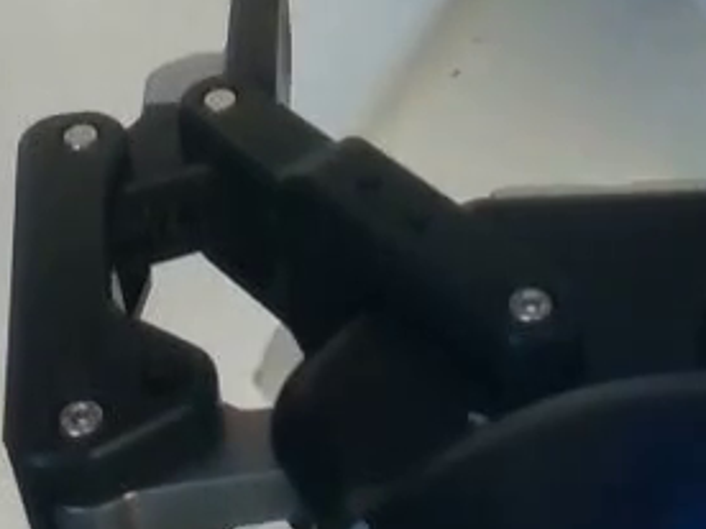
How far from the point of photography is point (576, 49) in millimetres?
636

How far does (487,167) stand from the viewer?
675mm

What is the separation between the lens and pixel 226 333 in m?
0.707

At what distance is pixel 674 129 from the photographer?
26.49 inches

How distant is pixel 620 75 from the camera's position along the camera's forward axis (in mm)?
648

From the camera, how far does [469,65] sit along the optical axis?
63.5cm
